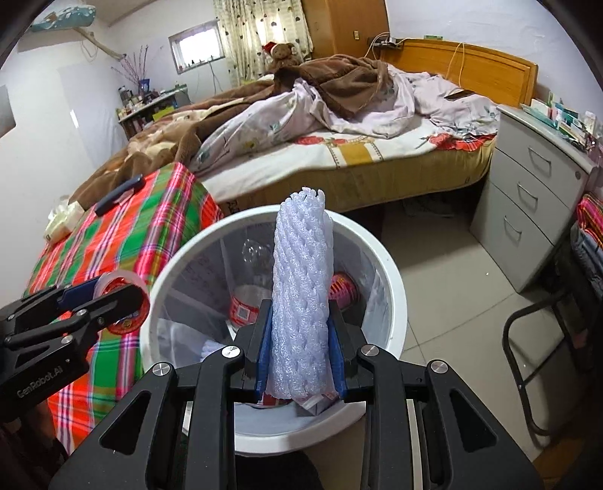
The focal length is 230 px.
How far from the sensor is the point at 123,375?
0.492 feet

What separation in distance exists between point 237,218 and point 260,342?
0.638ft

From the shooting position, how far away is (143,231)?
0.30 meters

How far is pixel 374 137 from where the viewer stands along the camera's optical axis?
637mm

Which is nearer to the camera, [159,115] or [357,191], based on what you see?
[357,191]

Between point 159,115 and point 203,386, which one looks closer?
point 203,386

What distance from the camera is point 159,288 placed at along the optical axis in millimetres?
208

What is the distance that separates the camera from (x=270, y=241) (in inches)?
10.77

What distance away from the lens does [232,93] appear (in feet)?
4.12

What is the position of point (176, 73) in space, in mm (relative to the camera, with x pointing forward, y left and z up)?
(1755, 1313, 1949)

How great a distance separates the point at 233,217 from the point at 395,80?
0.99m

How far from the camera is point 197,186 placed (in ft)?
1.55

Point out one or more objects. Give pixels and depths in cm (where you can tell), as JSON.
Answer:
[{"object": "white foam fruit net", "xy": [301, 293]}, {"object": "red label", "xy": [237, 311], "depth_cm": 25.2}]

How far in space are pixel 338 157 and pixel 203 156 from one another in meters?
0.38

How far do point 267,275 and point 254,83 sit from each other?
1483mm

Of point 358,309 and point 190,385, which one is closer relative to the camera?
point 190,385

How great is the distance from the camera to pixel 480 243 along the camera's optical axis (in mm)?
744

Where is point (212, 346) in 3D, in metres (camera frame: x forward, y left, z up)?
(0.245, 0.098, -0.113)
